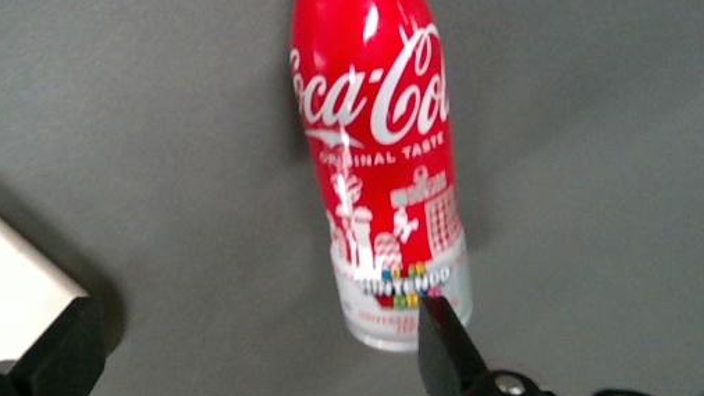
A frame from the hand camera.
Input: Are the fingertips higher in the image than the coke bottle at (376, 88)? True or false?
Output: False.
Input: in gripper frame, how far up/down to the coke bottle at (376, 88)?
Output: It's 6.2 cm up.
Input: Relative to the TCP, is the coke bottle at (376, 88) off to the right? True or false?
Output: true
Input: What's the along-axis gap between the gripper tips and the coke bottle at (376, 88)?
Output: That'd be 1.9 cm.
